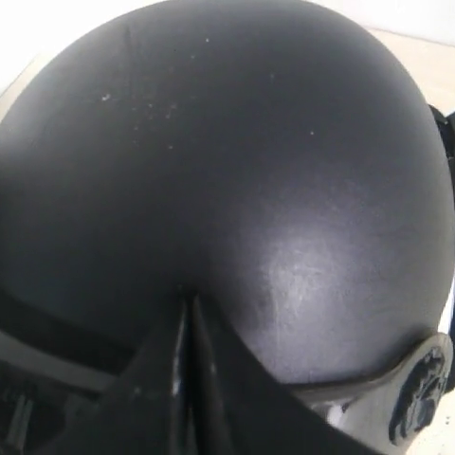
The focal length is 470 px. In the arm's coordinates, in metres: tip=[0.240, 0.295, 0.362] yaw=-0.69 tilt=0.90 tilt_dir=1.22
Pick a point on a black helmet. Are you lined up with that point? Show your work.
Black helmet: pixel (213, 245)
Going straight down, the gripper lands at: (340, 423)
Gap right in the image ≈ 0.009 m, ignoring height (the point only appears left of the landing spot because of the viewpoint)
Gap up in the image ≈ 0.020 m
Image right, in the arm's axes = (cos(yaw), sin(yaw)) = (cos(-0.69), sin(-0.69)) = (0.771, -0.637)
Image up, in the arm's axes = (-sin(yaw), cos(yaw)) = (0.637, 0.771)
Move = gap right × image right + gap up × image up = 0.009 × (0.771, -0.637) + 0.020 × (0.637, 0.771) = (0.020, 0.010) m
Target = tip + move = (0.240, 0.295) + (0.020, 0.010) = (0.260, 0.305) m
Length of the move = √(0.020² + 0.010²) = 0.022 m
Lined up (within 0.02 m)? 0.022 ≥ 0.02, so no
